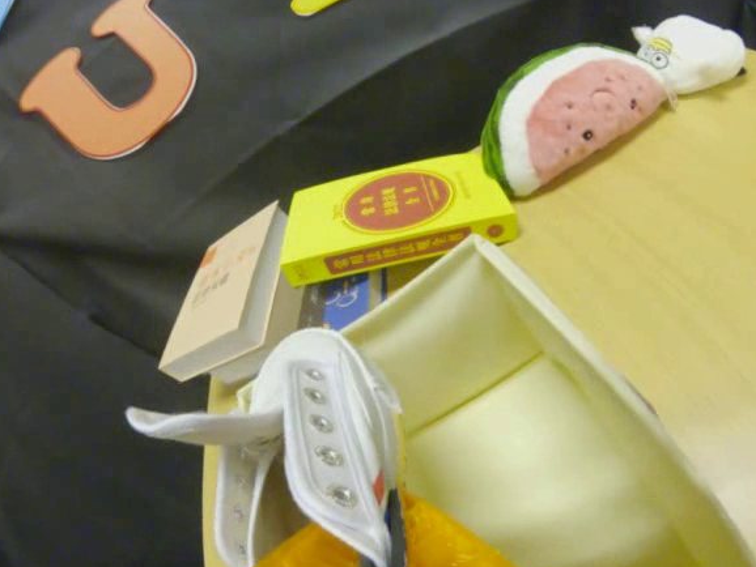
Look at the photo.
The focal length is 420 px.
**Question:** Would choosing the yellow book at (393,216) be an error if the request was for whichever of the yellow book at (393,216) and the small white plush toy at (689,48) is further left in the image?
**Answer:** no

**Question:** Suppose a tracker confused the two and placed the yellow book at (393,216) at the small white plush toy at (689,48)'s location. In the image, is its error toward the left or right?
**Answer:** right

**Question:** Once the picture is rotated 180 degrees, which would have the smaller top-origin y pixel value, the yellow book at (393,216) or the small white plush toy at (689,48)?
**Answer:** the yellow book

